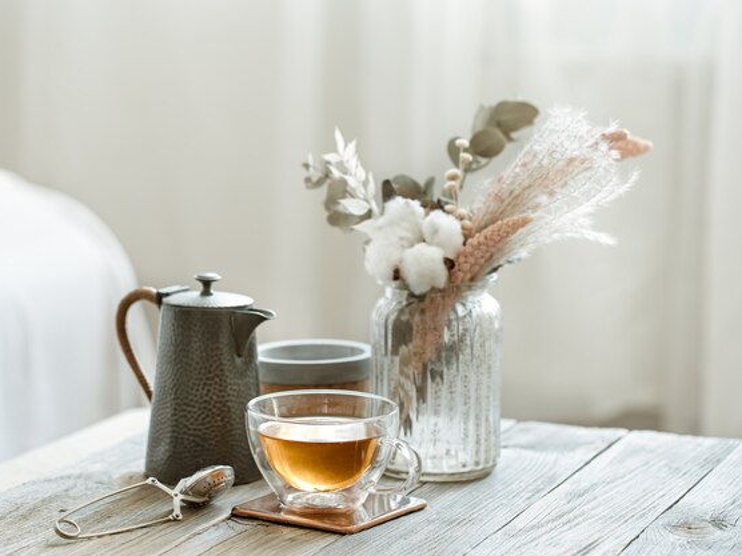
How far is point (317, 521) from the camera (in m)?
1.74
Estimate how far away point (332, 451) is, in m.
1.74
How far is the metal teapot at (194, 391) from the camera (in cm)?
181.9
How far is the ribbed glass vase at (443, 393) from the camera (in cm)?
184.0
